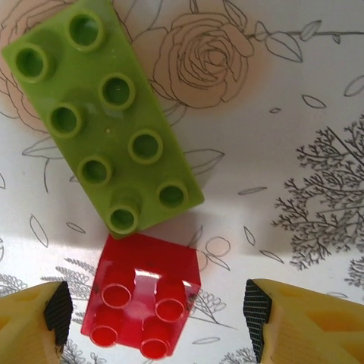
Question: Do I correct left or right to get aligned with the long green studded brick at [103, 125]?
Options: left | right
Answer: left

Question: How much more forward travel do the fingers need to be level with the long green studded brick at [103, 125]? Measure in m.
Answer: 0.011 metres

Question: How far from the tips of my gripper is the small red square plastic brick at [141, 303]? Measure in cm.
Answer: 0.6 centimetres

